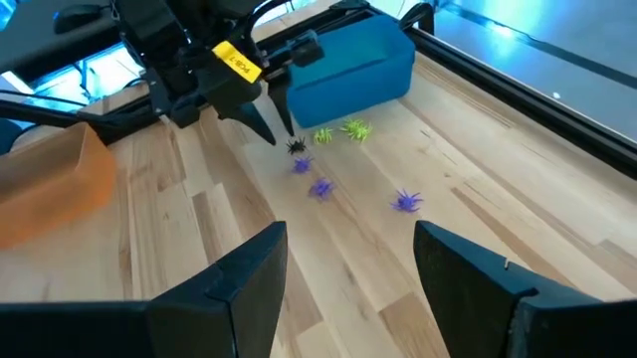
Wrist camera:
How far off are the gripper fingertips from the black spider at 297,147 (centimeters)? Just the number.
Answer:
33.8
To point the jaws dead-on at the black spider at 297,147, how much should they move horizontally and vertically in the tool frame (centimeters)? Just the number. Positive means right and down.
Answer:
(-4.9, 5.9)
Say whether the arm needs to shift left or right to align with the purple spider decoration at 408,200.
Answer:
right
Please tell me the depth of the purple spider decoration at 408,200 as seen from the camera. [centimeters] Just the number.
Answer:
34.9
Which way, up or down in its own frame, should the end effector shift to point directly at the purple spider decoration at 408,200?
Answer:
down
